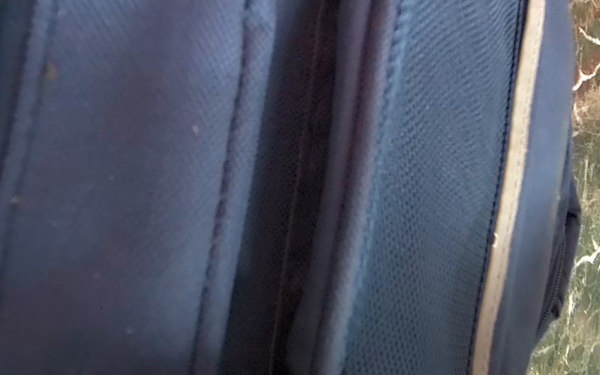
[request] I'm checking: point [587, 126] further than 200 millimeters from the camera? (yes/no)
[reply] Yes
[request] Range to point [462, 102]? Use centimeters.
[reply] Roughly 10.8 centimeters from the viewpoint.
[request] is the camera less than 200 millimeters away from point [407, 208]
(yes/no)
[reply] Yes
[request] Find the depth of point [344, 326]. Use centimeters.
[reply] Point [344, 326] sits about 8.8 centimeters away.
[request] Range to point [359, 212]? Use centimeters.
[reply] It's about 8.6 centimeters away.
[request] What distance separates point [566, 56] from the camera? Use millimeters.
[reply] Depth: 143 millimeters.
